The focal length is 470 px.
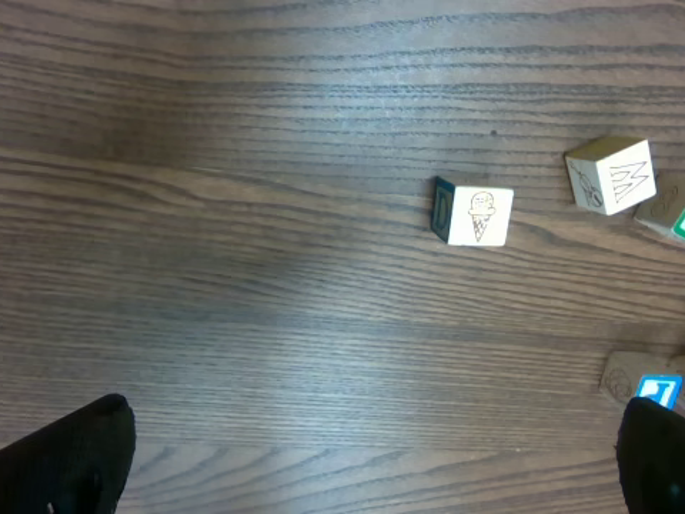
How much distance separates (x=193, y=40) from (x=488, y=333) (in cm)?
22.2

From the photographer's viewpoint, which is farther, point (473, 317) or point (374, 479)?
point (374, 479)

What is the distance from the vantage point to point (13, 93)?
20.9 cm

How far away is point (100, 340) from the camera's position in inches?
9.85

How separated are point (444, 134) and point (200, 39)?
0.12m

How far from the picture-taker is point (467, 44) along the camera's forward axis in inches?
8.84

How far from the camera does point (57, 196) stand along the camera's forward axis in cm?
22.5

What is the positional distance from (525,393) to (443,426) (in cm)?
5.9

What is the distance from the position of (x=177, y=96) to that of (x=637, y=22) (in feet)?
0.77

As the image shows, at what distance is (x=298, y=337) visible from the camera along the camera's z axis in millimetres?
264

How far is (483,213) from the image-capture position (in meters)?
0.22

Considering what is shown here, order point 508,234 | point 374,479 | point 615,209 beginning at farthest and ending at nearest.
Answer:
point 374,479
point 508,234
point 615,209

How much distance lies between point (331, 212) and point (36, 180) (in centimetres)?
13.8

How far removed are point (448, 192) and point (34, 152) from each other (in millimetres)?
193

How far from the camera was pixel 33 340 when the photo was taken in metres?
0.25

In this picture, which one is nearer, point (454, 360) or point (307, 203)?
point (307, 203)

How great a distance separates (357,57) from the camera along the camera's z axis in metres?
0.22

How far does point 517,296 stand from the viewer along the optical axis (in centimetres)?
27.3

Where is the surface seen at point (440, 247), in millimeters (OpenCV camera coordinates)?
(55, -5, 257)

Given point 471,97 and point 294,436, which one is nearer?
point 471,97

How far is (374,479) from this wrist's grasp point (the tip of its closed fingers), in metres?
0.24

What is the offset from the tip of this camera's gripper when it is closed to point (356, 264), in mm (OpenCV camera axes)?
(3, -30, 159)

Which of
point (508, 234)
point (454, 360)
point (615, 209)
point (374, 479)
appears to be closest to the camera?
point (615, 209)

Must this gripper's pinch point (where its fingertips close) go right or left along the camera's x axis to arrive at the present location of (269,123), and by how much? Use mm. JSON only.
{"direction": "left", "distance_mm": 40}

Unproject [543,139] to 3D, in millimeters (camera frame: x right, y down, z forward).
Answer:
(108, -64, 244)

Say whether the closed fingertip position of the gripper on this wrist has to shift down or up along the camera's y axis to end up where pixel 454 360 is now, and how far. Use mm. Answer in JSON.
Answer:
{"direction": "down", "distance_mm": 30}

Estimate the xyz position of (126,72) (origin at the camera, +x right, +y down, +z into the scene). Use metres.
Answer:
(-0.096, -0.082, 0.211)
